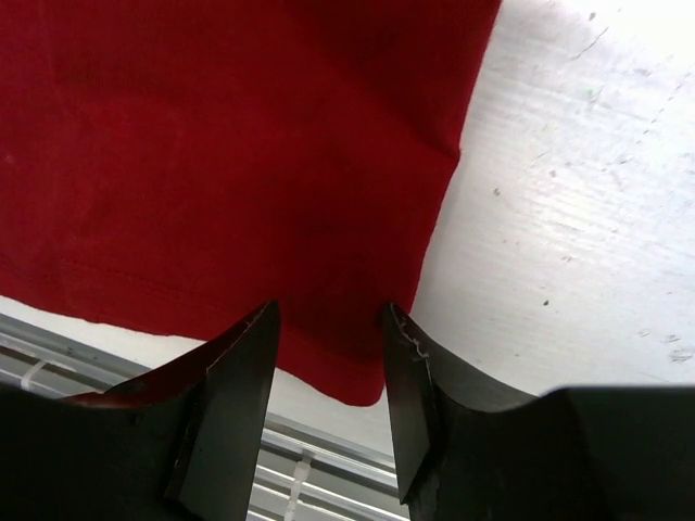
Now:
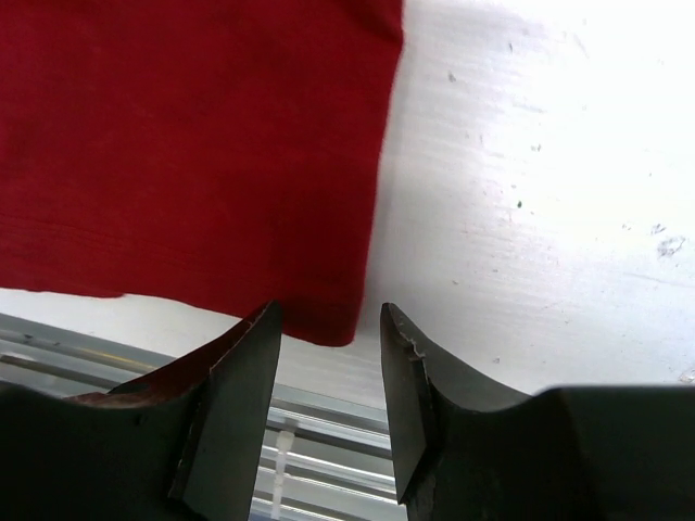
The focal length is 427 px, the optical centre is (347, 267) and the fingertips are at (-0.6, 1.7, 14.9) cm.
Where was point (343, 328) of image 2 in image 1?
[369, 391]
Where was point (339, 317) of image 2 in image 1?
[366, 380]
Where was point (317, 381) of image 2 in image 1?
[339, 427]
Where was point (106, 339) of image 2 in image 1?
[147, 365]
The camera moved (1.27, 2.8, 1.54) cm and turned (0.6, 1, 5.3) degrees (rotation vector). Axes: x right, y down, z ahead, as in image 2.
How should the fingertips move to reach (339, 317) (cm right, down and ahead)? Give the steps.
Match in image 1: (366, 380)
Lens distortion: small
Without the rotation = (366, 380) rotated by (-0.6, -1, -5.3) degrees = (369, 383)
Shift in y = 383 - 317 = 66 px
Pixels from centre = 383 - 267 = 116 px
Depth = (focal length * move down - pixels from centre * move ahead) / shift = (427 * 2.8 - 116 * 1.54) / 66 = (1195.6 - 178.64) / 66 = 1016.96 / 66 = 15.4 cm
Right of the camera = (x - centre x) * depth / focal length = (339 - 347) * 15.4 / 427 = -0.3 cm
Down from the camera = (y - centre y) * depth / focal length = (317 - 267) * 15.4 / 427 = 1.8 cm
Offset = (right, down, depth) - fingertips = (-0.3, 1.8, 15.4) - (-0.6, 1.7, 14.9) = (0.3, 0.1, 0.5) cm
Between the fingers? yes
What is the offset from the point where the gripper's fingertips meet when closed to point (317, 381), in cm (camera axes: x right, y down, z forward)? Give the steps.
Match in image 1: (339, 427)
Lens distortion: small
Without the rotation = (339, 427) rotated by (-0.6, -1, -5.3) degrees = (347, 433)
Shift in y = 433 - 381 = 52 px
Pixels from centre = 433 - 267 = 166 px
Depth = (focal length * move down - pixels from centre * move ahead) / shift = (427 * 2.8 - 166 * 1.54) / 52 = (1195.6 - 255.64) / 52 = 939.96 / 52 = 18.1 cm
Right of the camera = (x - centre x) * depth / focal length = (317 - 347) * 18.1 / 427 = -1.3 cm
Down from the camera = (y - centre y) * depth / focal length = (381 - 267) * 18.1 / 427 = 4.8 cm
Offset = (right, down, depth) - fingertips = (-1.3, 4.8, 18.1) - (-0.6, 1.7, 14.9) = (-0.7, 3.1, 3.2) cm
Between the fingers? no
